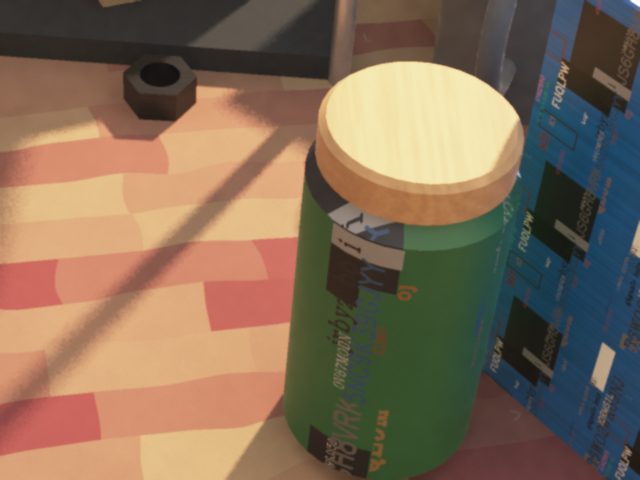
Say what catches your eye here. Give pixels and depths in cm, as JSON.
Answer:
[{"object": "nut", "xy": [159, 87], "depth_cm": 59.6}]

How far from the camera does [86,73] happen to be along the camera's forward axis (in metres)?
0.621

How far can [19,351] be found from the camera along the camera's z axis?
508mm

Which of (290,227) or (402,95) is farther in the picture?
(290,227)

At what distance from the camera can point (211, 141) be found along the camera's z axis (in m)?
0.596

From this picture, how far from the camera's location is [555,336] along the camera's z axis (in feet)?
1.566

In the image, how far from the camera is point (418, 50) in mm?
652

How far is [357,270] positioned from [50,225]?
0.178m

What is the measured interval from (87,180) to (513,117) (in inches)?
8.35

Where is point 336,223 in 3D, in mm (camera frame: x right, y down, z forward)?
(5, -5, 410)

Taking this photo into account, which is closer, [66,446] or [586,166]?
[586,166]

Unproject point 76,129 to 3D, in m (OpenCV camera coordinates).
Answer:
(-0.097, -0.044, 0.595)

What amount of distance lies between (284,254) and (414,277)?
0.147m

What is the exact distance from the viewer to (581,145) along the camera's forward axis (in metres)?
0.431

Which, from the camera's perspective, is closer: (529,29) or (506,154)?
(506,154)

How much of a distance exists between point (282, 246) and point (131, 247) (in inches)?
2.18

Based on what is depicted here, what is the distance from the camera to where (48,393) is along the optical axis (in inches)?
19.52

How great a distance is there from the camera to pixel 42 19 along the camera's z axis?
0.626 metres
